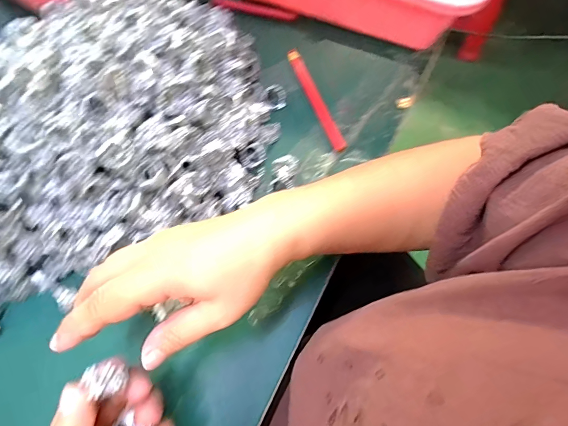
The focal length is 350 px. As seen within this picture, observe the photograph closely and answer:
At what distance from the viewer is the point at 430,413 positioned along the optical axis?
157 mm

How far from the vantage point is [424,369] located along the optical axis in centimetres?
17.2

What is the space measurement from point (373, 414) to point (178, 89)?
28.8 centimetres

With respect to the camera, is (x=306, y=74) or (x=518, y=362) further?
(x=306, y=74)

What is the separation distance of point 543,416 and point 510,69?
1524 mm

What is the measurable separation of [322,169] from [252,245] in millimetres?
162

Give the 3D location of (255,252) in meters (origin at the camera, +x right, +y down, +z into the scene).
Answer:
(-0.017, 0.023, 0.206)

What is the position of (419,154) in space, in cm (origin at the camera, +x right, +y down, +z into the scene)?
(10.4, -4.5, 26.7)

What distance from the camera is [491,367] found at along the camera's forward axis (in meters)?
0.155

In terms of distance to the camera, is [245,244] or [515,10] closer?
[245,244]

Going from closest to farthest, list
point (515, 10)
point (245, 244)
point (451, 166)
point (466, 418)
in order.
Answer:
point (466, 418) < point (245, 244) < point (451, 166) < point (515, 10)

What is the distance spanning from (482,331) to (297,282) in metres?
0.160

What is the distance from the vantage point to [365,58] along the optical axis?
1.336ft

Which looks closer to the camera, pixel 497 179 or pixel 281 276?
pixel 497 179

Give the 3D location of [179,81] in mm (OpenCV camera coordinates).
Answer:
(-92, -117, 307)

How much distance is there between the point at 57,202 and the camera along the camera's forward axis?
285 millimetres

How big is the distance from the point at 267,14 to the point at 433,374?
1.395 ft

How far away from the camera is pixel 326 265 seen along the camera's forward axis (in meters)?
0.312

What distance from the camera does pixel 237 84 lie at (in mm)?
345

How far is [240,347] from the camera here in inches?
11.44

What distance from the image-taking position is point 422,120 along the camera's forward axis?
125.8 centimetres

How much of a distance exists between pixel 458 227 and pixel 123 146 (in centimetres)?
26.4

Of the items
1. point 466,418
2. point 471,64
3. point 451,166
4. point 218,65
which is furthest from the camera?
point 471,64
